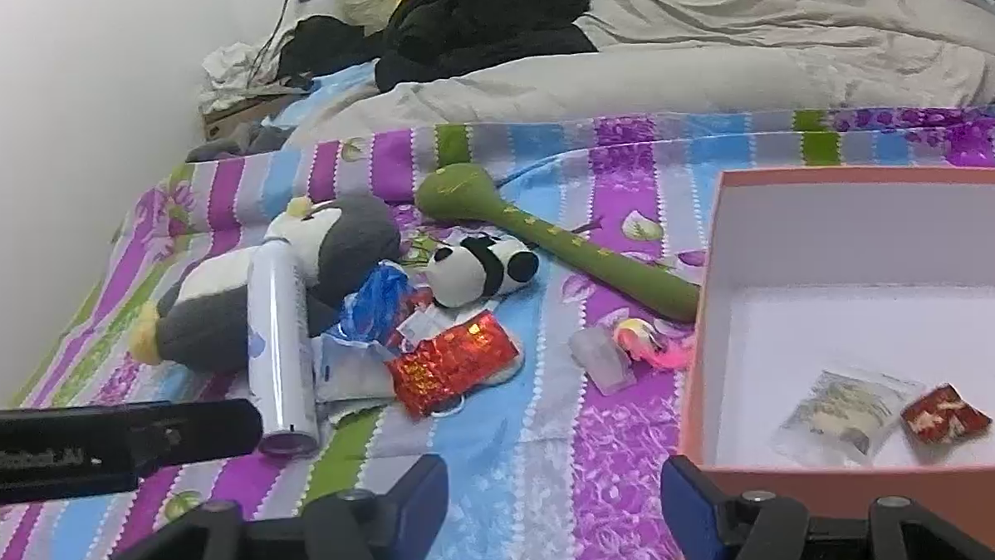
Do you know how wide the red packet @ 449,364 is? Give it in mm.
55 millimetres, roughly.
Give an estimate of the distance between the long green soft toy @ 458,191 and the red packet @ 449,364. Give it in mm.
That's roughly 304 millimetres.
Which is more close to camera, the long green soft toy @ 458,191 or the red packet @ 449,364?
It's the red packet.
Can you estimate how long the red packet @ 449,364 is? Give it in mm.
That's around 105 millimetres.
